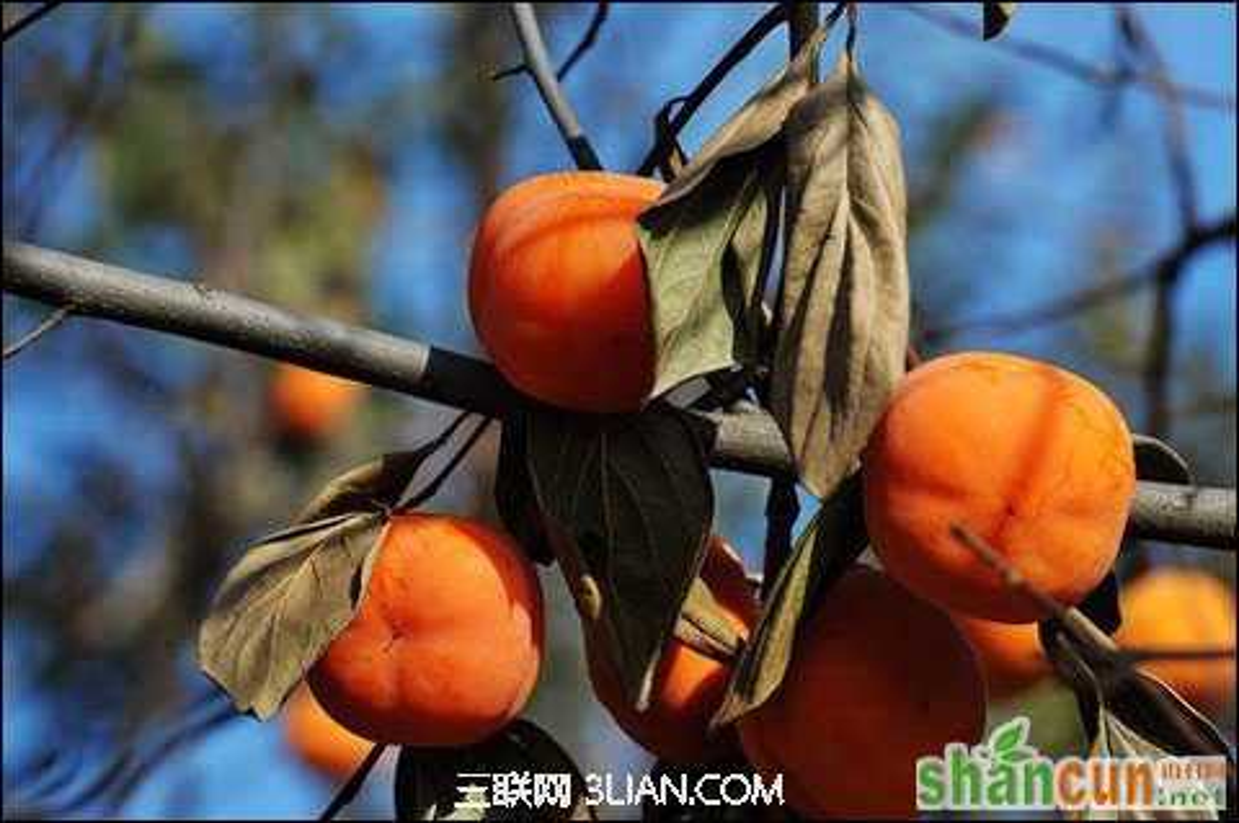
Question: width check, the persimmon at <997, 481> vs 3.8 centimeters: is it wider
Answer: Yes

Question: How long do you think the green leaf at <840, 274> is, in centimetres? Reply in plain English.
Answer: Estimated 11.1 centimeters.

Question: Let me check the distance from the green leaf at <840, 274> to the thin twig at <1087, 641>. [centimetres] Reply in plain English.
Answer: I get 11.3 centimeters.

